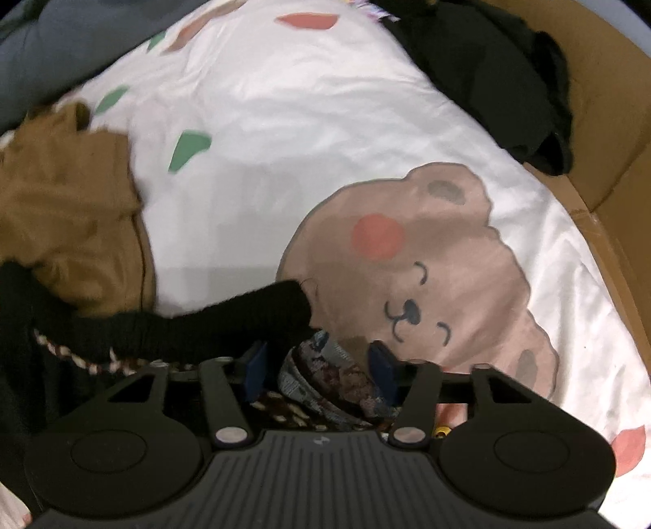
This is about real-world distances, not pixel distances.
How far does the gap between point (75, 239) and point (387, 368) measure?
0.840ft

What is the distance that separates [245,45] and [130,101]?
17.2cm

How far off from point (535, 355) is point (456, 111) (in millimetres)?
264

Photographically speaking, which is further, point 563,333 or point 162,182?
point 162,182

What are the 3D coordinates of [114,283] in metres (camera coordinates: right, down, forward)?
(-0.160, 0.007, 0.191)

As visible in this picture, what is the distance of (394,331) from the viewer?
0.621 feet

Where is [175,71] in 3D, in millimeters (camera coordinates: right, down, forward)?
(-211, -288, 319)

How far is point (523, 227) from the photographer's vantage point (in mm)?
218

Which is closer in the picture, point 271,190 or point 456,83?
point 271,190

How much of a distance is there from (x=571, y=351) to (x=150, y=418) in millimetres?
264

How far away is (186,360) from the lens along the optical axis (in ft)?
0.464

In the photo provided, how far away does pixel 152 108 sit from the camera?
0.282m

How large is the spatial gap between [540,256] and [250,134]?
0.914ft

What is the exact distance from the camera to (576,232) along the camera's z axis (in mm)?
214

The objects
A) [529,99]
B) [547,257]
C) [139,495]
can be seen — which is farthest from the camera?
[529,99]

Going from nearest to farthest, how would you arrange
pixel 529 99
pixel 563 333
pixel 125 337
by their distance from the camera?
pixel 125 337
pixel 563 333
pixel 529 99

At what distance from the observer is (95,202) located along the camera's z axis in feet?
0.649

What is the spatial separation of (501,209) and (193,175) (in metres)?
0.265

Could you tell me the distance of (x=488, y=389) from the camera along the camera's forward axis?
0.227ft

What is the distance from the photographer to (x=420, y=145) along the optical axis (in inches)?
9.98

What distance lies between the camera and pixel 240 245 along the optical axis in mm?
208

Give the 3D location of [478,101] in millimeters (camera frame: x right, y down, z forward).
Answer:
(183, -205, 282)
